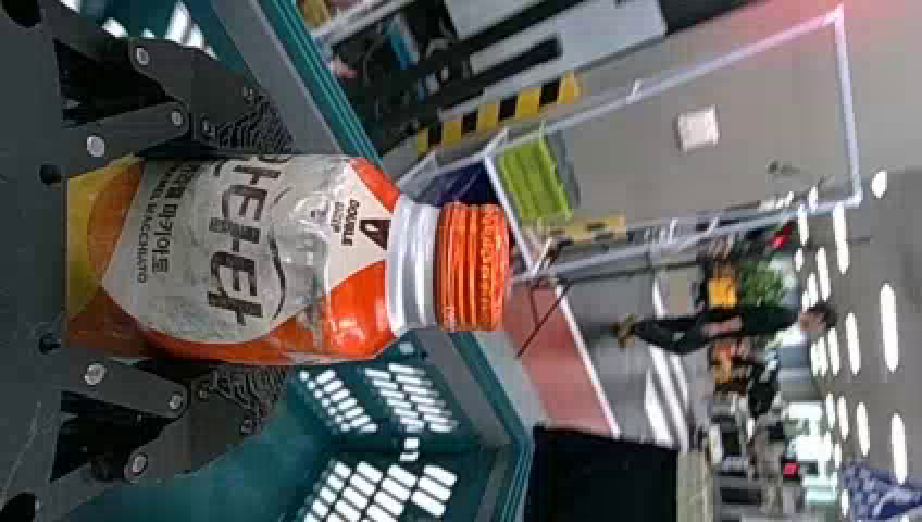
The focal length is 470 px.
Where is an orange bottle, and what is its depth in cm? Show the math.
Location: (264, 259)
Opposite edges: (288, 157), (288, 364)
Apparent size = 364 − 157 = 207 px
Physical size ≈ 5.9 cm
Distance from the camera = focal length × physical size ÷ apparent size = 470 × 5.9 ÷ 207 = 13.4 cm
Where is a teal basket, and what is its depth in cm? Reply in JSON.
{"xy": [394, 440], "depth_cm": 47.7}
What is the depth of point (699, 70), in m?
1.47
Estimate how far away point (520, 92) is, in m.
1.98
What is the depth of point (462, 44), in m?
1.17
